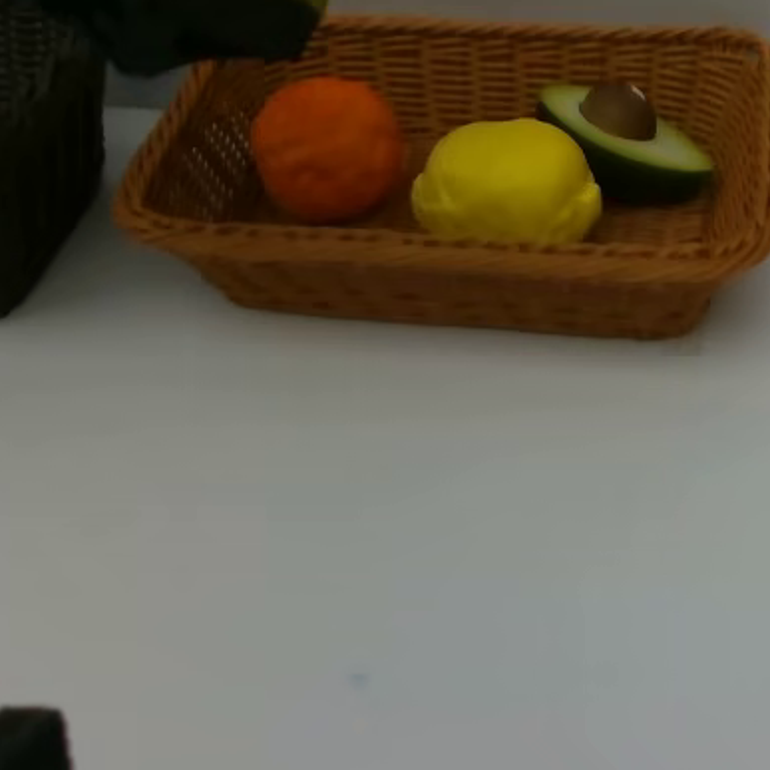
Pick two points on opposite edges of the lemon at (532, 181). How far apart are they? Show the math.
Physical size ≈ 8.2 cm
Edges: (417, 178), (596, 184)
Size in pixels = √((596 - 417)² + (184 - 178)²) = 179 px
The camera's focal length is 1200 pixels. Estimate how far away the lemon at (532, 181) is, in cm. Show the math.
Distance = focal length · physical size / size in pixels = 1200 · 8.2 / 179 = 55.0 cm
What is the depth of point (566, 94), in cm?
59.9
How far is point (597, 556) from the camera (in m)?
0.469
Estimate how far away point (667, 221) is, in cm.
60.5
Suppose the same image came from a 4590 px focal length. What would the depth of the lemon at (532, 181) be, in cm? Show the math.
Distance = focal length · physical size / size in pixels = 4590 · 8.2 / 179 = 210.3 cm
